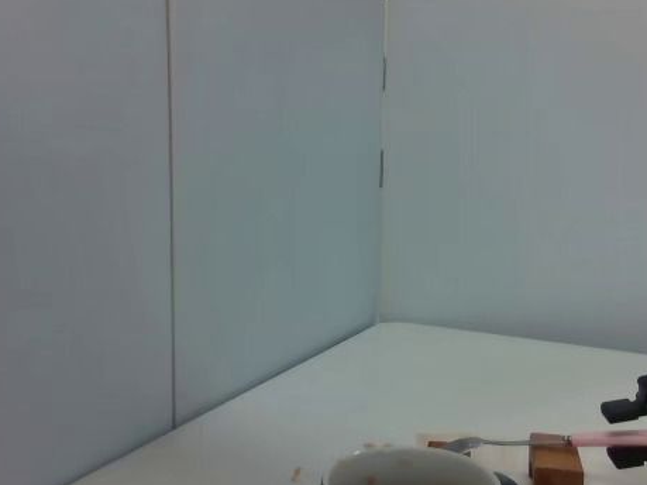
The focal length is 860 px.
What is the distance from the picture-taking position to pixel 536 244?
96.9 centimetres

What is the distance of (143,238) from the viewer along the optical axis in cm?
63.1

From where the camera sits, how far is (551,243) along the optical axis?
962 millimetres

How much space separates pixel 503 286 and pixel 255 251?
0.344m

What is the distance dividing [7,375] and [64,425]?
63 millimetres

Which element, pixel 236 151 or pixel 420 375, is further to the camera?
pixel 420 375

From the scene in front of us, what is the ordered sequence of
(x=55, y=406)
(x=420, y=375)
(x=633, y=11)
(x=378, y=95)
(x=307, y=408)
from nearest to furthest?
1. (x=55, y=406)
2. (x=307, y=408)
3. (x=420, y=375)
4. (x=633, y=11)
5. (x=378, y=95)

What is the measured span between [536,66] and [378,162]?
20.4 cm

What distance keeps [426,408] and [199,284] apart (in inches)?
8.67

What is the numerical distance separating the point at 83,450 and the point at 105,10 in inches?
11.76

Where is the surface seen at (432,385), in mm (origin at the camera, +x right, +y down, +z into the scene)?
(100, 133, 792)

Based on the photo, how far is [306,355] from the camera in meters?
0.873

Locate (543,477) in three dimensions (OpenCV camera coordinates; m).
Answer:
(0.138, 0.148, 0.539)

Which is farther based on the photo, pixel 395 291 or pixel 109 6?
pixel 395 291

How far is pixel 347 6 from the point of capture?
91.3 centimetres

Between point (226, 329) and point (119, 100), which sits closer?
point (119, 100)

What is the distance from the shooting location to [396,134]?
40.01 inches

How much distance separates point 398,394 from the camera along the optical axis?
768 mm

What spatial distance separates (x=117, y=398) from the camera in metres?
0.613

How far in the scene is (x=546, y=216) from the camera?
3.157 feet

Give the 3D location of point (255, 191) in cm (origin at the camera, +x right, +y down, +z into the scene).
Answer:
(-6.1, -4.6, 76.9)

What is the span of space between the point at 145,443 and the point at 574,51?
610 mm

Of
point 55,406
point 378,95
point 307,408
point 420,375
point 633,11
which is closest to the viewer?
point 55,406
